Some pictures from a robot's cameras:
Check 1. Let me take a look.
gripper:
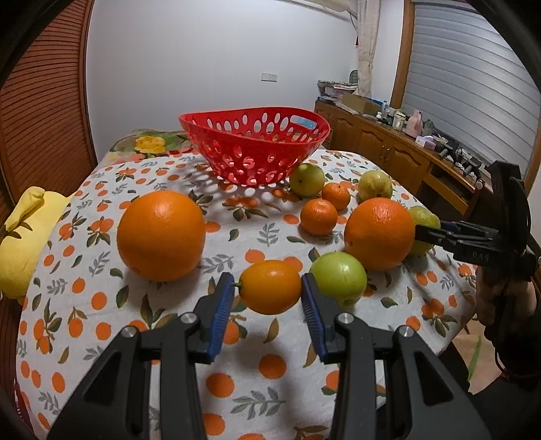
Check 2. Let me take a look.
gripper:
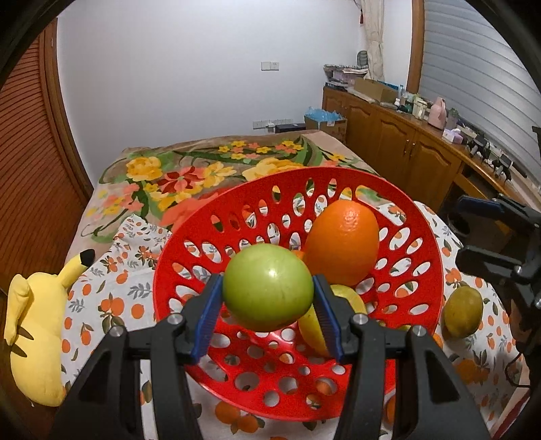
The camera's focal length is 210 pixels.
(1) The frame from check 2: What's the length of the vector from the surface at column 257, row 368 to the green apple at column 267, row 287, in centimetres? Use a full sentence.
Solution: The estimated distance from the green apple at column 267, row 287 to the surface at column 257, row 368 is 8.6cm.
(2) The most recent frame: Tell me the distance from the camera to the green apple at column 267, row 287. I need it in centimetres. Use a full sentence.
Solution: The camera sees the green apple at column 267, row 287 at a depth of 9.4cm.
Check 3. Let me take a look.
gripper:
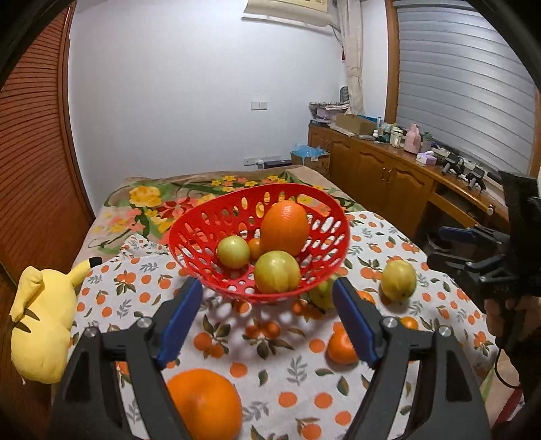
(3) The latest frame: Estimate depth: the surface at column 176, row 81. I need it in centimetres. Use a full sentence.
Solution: The surface at column 176, row 81 lies at roughly 143.1cm from the camera.
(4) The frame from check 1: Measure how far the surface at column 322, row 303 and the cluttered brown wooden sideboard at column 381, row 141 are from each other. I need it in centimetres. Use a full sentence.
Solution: In the real scene, the surface at column 322, row 303 and the cluttered brown wooden sideboard at column 381, row 141 are separated by 166.6cm, point to point.
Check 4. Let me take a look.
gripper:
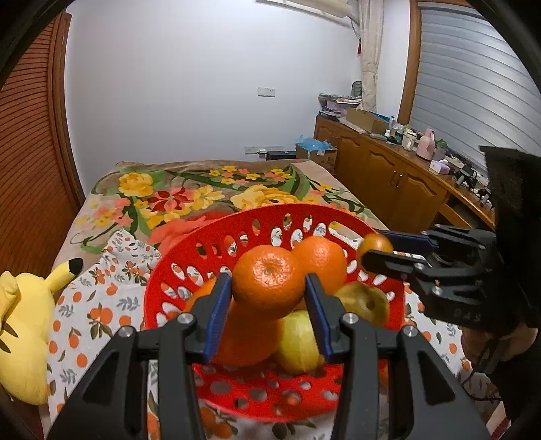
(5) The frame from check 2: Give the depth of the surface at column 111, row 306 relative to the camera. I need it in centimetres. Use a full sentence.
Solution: Relative to the camera, the surface at column 111, row 306 sits at a depth of 19.8cm.
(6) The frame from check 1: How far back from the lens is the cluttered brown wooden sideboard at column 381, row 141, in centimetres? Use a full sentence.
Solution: The image puts the cluttered brown wooden sideboard at column 381, row 141 at a depth of 134.7cm.
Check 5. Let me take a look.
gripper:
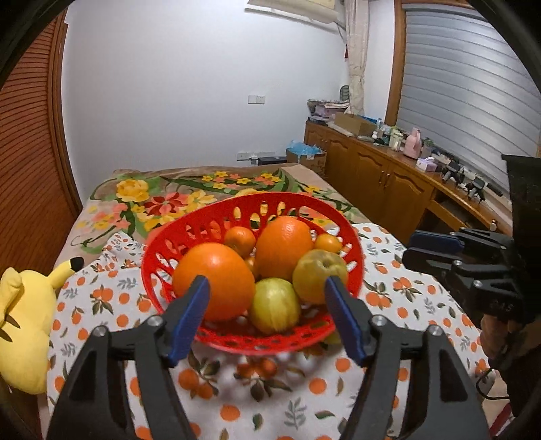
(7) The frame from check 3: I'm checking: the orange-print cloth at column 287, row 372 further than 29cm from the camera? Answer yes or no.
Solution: no
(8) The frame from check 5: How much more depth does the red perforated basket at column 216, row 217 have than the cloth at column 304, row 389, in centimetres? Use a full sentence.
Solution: Seen from the camera, the red perforated basket at column 216, row 217 lies further off than the cloth at column 304, row 389 by about 12.9cm.
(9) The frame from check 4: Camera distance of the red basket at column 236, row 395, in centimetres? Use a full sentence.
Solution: From the lens, the red basket at column 236, row 395 is about 11.2cm away.
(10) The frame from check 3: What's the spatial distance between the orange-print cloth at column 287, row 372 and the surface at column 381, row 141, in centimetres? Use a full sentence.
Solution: From the orange-print cloth at column 287, row 372 to the surface at column 381, row 141 it is 186.7cm.
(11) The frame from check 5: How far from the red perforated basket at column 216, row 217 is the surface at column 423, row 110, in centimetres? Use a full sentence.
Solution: The distance from the surface at column 423, row 110 to the red perforated basket at column 216, row 217 is 191.6cm.
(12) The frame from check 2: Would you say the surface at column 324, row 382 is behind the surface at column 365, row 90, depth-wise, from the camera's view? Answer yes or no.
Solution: no
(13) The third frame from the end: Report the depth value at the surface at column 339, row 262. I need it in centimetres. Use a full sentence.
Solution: The distance between the lens and the surface at column 339, row 262 is 22.3cm.
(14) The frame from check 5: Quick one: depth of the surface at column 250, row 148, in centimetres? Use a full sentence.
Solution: The camera sees the surface at column 250, row 148 at a depth of 208.8cm.
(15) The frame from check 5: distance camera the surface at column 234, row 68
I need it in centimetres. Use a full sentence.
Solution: The range from the camera to the surface at column 234, row 68 is 149.8cm.
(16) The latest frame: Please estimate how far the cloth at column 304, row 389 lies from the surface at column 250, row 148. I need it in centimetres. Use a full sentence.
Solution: As the crow flies, the cloth at column 304, row 389 to the surface at column 250, row 148 is 216.5cm.
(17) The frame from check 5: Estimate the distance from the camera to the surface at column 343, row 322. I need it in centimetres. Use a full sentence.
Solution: Looking through the camera, the surface at column 343, row 322 is about 8.5cm away.
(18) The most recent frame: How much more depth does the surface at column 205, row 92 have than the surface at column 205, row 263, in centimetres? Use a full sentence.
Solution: The offset in depth of the surface at column 205, row 92 relative to the surface at column 205, row 263 is 137.9cm.
